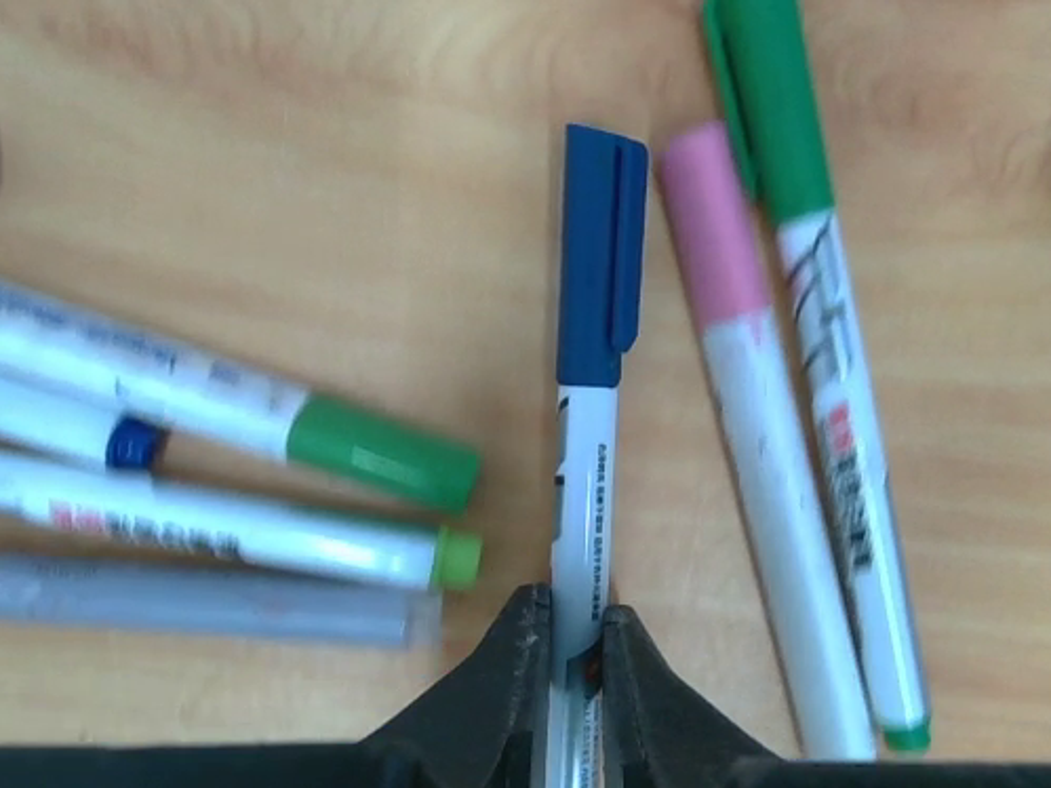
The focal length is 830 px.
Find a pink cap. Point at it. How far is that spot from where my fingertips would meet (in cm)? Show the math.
Where the fingertips would meet: pixel (577, 615), depth ≈ 14.9 cm
Pink cap: pixel (706, 201), depth ≈ 13.4 cm
Ahead = object depth − fingertip depth = 13.4 − 14.9 = -1.5 cm
Right of the fingertips ≈ 2.1 cm
Down from the fingertips ≈ -6.9 cm
Distance = √(ahead² + right² + down²) = √((-1.5)² + 2.1² + (-6.9)²) = 7.4 cm
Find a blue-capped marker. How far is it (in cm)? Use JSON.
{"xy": [603, 163], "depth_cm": 12.2}
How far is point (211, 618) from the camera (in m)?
0.14
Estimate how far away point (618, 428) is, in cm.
14.7
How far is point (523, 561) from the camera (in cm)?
15.0
